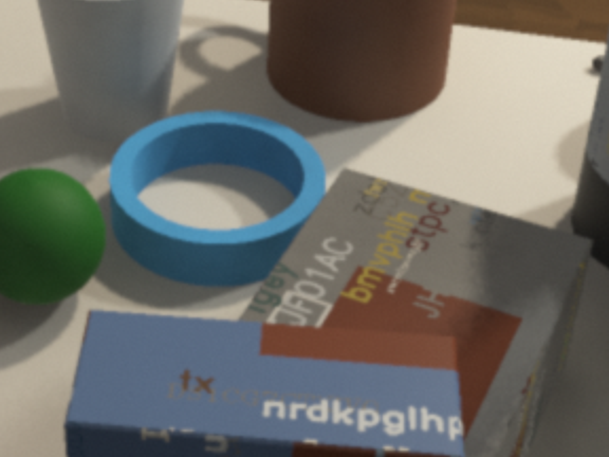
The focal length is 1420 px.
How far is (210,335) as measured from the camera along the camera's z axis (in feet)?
1.117

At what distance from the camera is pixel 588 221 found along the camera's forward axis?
629 mm

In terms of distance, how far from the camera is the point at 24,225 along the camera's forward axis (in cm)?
55.3

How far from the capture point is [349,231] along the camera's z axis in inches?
21.16

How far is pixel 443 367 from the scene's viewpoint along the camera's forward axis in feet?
1.107

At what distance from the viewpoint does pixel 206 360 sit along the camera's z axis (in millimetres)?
334

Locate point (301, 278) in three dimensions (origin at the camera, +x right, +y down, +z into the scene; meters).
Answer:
(-0.001, 0.018, 0.516)

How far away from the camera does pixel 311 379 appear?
13.06 inches

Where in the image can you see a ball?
(37, 235)

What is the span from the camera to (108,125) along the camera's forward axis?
0.672m
